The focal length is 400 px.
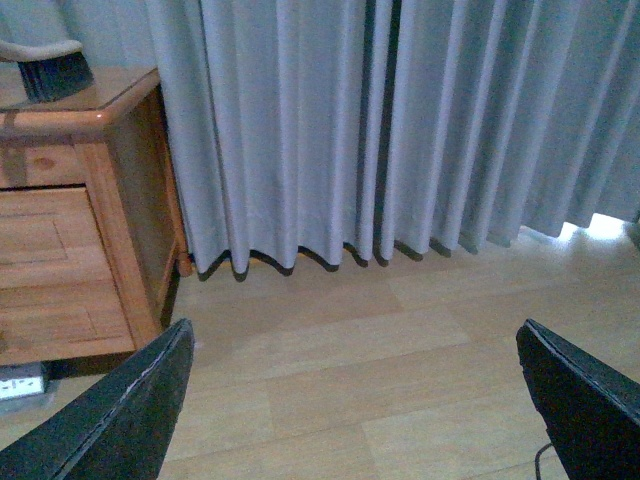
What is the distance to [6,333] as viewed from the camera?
0.634 meters

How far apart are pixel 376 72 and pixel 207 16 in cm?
34.2

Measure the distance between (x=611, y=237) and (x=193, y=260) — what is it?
1.279m

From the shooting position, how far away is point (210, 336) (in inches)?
35.95

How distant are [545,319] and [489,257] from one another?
0.267m

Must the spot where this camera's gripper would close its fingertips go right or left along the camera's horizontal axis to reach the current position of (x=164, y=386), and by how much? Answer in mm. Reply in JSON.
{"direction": "left", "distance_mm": 41}

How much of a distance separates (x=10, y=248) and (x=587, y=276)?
4.258 ft

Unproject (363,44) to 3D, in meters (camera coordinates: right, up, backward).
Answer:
(0.089, 0.410, -0.811)

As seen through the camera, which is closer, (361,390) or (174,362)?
(174,362)

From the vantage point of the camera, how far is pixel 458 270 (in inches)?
44.13

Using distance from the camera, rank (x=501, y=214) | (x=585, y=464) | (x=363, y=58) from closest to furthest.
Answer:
(x=585, y=464) → (x=363, y=58) → (x=501, y=214)

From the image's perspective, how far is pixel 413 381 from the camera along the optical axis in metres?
0.796

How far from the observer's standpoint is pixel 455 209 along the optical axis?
105.0 centimetres

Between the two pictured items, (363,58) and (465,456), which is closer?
(465,456)

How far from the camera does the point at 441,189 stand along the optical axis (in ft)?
3.445

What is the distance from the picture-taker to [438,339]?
897mm

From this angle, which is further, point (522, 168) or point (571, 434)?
point (522, 168)

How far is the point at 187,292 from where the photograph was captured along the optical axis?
41.39 inches

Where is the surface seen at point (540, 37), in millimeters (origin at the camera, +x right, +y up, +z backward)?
(483, 454, -864)

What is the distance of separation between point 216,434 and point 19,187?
498 millimetres

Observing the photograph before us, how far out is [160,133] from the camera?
33.87 inches

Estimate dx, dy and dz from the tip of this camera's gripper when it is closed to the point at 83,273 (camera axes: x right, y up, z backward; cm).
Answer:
(-37.5, -2.2, -51.3)

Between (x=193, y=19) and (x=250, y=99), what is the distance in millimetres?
178

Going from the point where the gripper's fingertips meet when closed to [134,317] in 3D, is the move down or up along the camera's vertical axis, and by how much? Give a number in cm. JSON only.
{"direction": "down", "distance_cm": 10.0}

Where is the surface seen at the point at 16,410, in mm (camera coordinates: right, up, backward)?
(-534, -292, -694)

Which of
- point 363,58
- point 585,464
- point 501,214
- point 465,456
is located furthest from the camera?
point 501,214

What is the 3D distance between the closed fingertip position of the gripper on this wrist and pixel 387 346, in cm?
81.8
